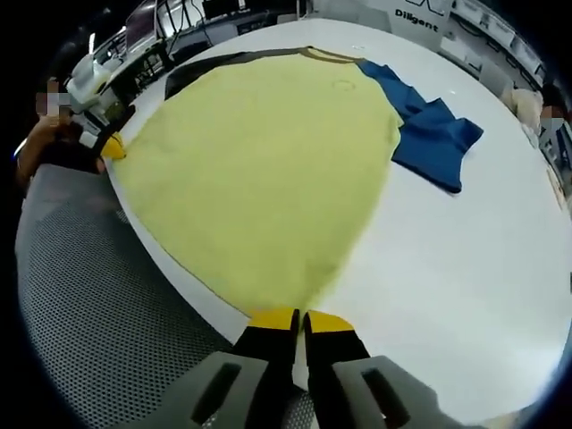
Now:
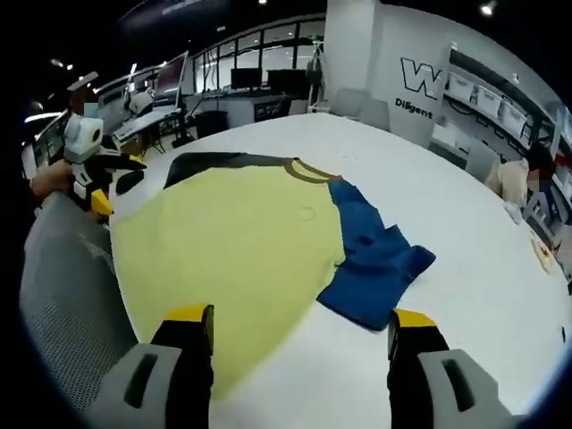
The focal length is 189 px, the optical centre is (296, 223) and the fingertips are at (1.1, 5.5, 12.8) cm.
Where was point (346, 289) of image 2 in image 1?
[414, 150]
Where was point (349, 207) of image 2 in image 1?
[385, 81]
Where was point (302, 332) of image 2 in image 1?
[389, 191]
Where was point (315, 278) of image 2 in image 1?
[383, 136]
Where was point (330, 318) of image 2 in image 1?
[410, 178]
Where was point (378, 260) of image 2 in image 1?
[434, 125]
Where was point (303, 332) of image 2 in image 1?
[390, 191]
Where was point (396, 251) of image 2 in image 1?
[446, 121]
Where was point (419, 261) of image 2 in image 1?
[469, 133]
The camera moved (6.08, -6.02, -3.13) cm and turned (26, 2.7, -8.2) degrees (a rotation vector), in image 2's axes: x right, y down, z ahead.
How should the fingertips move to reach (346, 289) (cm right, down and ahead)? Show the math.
Same point in image 1: (414, 150)
Lens distortion: too large to triangulate
Depth by eye ≈ 21.1 cm
Right of the camera ≈ 6.0 cm
Down from the camera ≈ 7.8 cm
Offset = (right, down, depth) − fingertips = (6.0, 7.8, 21.1) − (1.1, 5.5, 12.8) = (4.9, 2.3, 8.3) cm
Is that point where the fingertips would close? no
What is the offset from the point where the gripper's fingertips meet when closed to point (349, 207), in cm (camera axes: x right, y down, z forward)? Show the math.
Same point in image 1: (385, 81)
Lens distortion: too large to triangulate
Depth by eye ≈ 32.4 cm
Right of the camera ≈ 9.3 cm
Down from the camera ≈ -2.9 cm
Offset = (right, down, depth) − fingertips = (9.3, -2.9, 32.4) − (1.1, 5.5, 12.8) = (8.2, -8.4, 19.6) cm
Is that point where the fingertips would close? no
